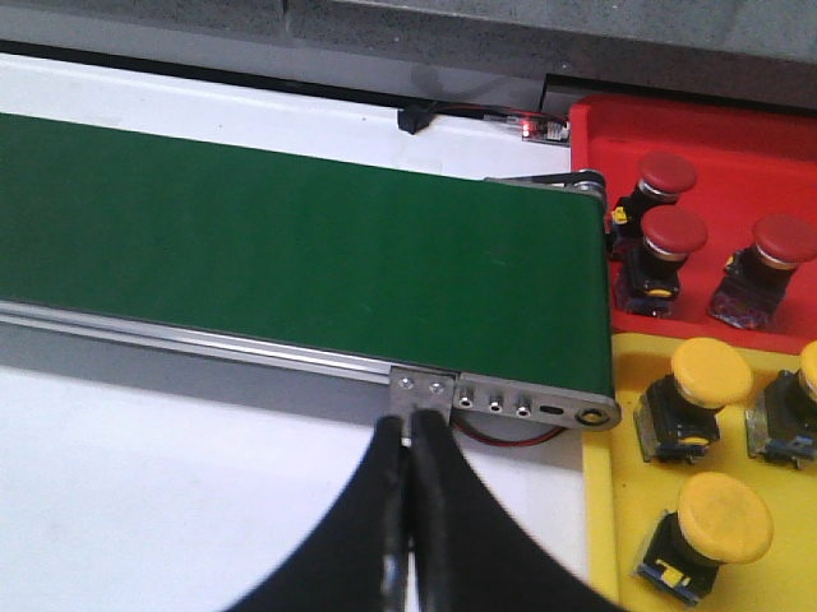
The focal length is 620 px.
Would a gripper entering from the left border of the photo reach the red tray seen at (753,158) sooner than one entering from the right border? no
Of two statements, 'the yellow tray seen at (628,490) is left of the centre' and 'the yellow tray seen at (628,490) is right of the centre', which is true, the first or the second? the second
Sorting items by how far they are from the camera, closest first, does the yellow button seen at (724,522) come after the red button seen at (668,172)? no
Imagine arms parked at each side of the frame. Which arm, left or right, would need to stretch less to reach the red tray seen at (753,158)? right
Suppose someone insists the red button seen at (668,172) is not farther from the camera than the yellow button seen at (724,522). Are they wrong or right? wrong
